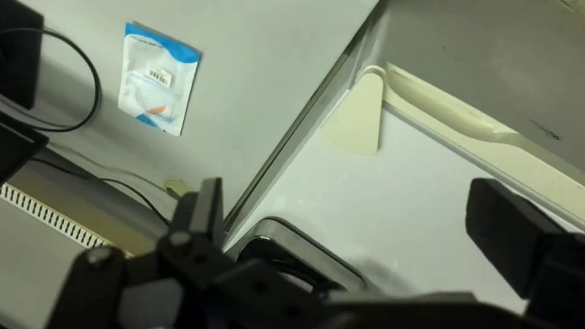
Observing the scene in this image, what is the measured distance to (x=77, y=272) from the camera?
0.324ft

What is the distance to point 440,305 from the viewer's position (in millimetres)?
99

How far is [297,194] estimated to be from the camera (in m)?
0.654

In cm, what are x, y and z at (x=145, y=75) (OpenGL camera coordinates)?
(-27.2, 16.5, -81.0)

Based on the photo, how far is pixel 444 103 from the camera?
1.738 feet

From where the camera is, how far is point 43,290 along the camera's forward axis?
2.727ft

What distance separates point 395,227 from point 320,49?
0.284 meters

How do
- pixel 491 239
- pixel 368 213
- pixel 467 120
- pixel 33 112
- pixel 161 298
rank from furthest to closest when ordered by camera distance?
pixel 33 112, pixel 368 213, pixel 467 120, pixel 491 239, pixel 161 298

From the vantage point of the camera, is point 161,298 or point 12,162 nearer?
point 161,298

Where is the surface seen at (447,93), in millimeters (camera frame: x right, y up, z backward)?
(176, 82, -524)

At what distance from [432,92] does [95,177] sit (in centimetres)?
79.6

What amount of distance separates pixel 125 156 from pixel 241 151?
0.960 feet

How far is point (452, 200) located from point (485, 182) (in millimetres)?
442

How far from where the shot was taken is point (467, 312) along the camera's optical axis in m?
0.098

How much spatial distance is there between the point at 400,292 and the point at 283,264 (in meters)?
0.185

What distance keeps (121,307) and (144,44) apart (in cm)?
74.9

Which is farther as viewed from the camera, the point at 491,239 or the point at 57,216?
the point at 57,216

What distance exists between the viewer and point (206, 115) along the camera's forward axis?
0.821m

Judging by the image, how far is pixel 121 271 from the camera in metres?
0.101

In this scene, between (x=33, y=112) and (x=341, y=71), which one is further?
(x=33, y=112)

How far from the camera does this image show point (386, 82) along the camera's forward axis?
515mm

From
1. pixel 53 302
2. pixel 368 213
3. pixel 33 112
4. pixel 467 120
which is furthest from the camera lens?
pixel 33 112

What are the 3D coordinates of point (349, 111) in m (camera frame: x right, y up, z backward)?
(0.067, 0.063, -0.534)
